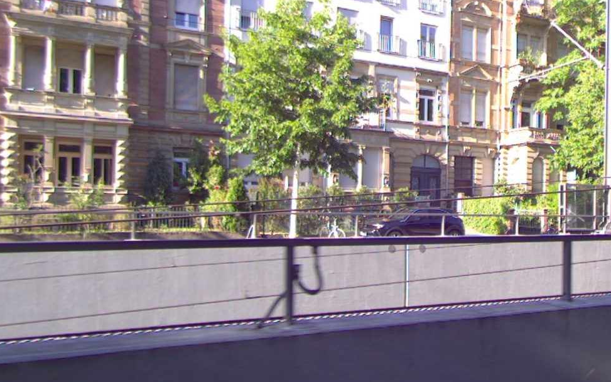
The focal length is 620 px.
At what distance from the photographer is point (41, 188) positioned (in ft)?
85.7

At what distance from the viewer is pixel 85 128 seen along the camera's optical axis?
26.6 m

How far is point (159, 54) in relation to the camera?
1155 inches

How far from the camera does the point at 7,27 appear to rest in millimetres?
25789

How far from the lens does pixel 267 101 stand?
70.5ft

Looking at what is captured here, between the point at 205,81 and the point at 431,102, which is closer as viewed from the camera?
the point at 205,81

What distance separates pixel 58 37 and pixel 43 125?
161 inches

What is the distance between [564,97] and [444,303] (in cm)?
2255

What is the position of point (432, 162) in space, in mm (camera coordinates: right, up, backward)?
(7235, 1564, -34541)

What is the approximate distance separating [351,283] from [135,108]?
19.4m

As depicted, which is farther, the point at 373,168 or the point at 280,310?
the point at 373,168

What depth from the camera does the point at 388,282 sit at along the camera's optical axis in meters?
12.3

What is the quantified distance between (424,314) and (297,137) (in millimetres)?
10454

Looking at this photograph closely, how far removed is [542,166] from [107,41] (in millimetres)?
23161

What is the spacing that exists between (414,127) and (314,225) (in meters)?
10.4

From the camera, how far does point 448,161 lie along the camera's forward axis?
34565 millimetres

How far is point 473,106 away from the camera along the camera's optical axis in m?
35.5

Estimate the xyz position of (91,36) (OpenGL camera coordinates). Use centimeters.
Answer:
(-824, 588, -2673)

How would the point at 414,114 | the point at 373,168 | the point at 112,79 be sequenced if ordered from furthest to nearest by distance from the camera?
the point at 414,114
the point at 373,168
the point at 112,79

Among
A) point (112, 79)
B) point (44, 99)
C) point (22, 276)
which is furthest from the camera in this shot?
point (112, 79)

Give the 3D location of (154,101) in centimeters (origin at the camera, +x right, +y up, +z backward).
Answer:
(-649, 383, -2932)

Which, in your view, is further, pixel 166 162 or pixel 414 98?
pixel 414 98

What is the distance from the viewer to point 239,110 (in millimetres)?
19652
